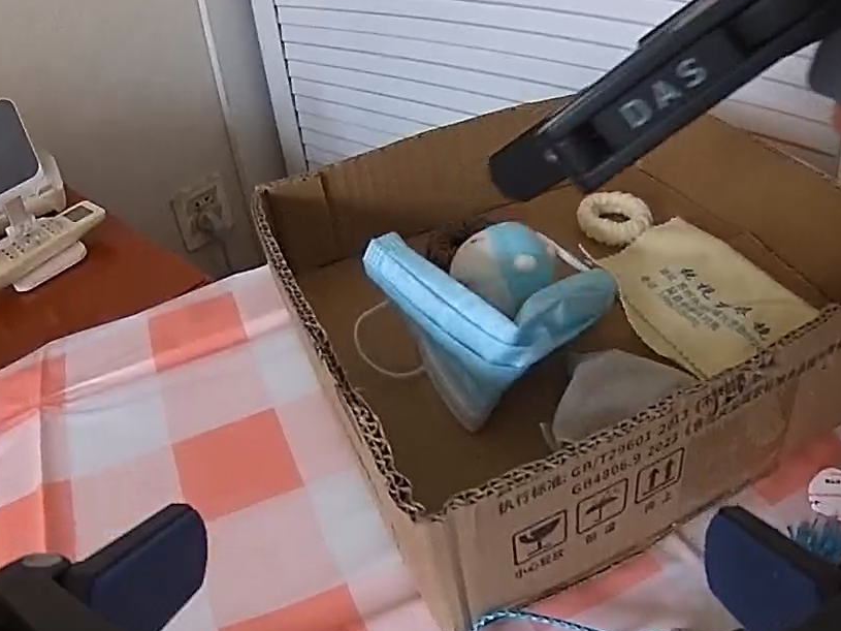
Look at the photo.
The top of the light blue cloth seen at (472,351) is 7.2 cm above the tabletop.
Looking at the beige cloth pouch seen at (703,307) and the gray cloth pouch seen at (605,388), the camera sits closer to the gray cloth pouch.
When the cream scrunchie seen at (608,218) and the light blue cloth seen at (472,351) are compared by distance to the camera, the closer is the light blue cloth.
